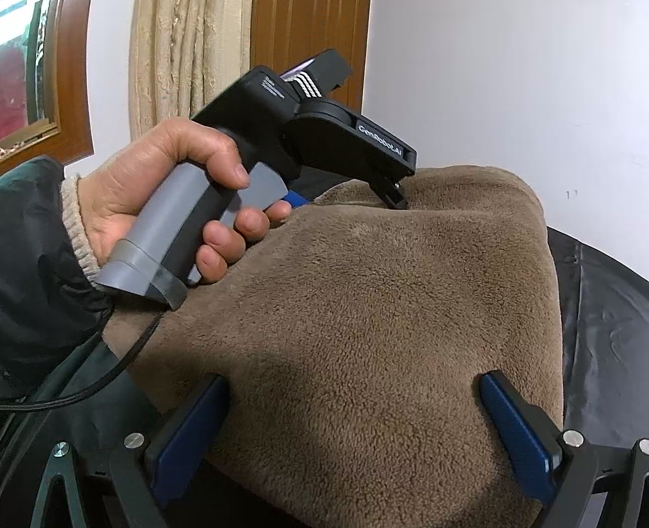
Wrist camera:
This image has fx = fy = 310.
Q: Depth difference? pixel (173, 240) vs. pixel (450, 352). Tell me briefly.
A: Approximately 2.4 centimetres.
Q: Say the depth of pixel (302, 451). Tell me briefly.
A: Around 8.6 centimetres.
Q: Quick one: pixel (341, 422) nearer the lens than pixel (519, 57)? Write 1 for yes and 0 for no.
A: 1
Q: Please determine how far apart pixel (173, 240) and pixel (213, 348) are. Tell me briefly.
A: My estimate is 5.1 centimetres.
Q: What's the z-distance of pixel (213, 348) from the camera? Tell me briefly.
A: Depth: 11.3 centimetres.
